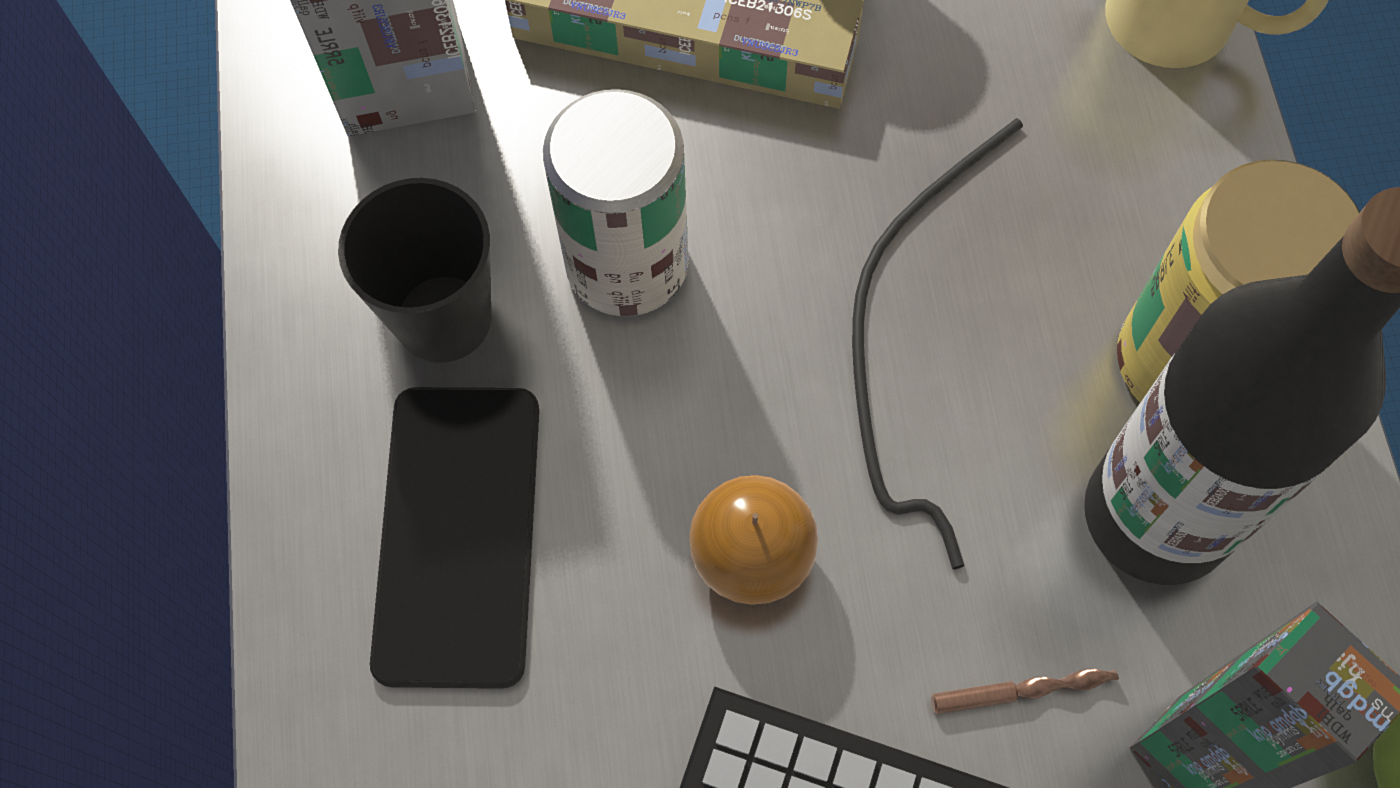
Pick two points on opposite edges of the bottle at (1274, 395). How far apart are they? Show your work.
True size ≈ 7.4 cm
Edges: (1201, 315), (1333, 461)
Size in the image = √((1333 - 1201)² + (461 - 315)²) = 197 px
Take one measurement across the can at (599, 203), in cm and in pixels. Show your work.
True size ≈ 6.3 cm
Edges: (552, 206), (685, 199)
Size in the image = √((685 - 552)² + (206 - 199)²) = 133 px
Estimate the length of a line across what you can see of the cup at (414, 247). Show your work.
True size ≈ 9.1 cm
Edges: (414, 178), (414, 355)
Size in the image = 355 - 178 = 177 px
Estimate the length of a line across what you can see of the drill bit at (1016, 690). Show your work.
True size ≈ 9.0 cm
Edges: (932, 704), (1117, 674)
Size in the image = √((1117 - 932)² + (704 - 674)²) = 187 px
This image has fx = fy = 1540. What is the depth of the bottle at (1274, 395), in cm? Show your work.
Distance = focal length · true size / size in the image = 1540 · 7.4 / 197 = 57.8 cm
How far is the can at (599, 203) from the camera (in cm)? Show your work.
Distance = focal length · true size / size in the image = 1540 · 6.3 / 133 = 72.9 cm
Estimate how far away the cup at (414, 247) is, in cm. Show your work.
Distance = focal length · true size / size in the image = 1540 · 9.1 / 177 = 79.2 cm
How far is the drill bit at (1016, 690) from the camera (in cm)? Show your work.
Distance = focal length · true size / size in the image = 1540 · 9.0 / 187 = 74.1 cm
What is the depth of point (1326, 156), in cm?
170.1
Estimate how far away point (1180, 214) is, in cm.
83.7
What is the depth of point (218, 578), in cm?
130.7
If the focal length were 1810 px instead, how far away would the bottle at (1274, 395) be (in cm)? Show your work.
Distance = focal length · true size / size in the image = 1810 · 7.4 / 197 = 68.0 cm
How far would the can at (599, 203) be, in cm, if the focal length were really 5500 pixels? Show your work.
Distance = focal length · true size / size in the image = 5500 · 6.3 / 133 = 260.5 cm
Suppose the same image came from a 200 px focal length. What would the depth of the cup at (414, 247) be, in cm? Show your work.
Distance = focal length · true size / size in the image = 200 · 9.1 / 177 = 10.3 cm
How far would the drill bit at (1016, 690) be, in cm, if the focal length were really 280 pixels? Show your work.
Distance = focal length · true size / size in the image = 280 · 9.0 / 187 = 13.5 cm
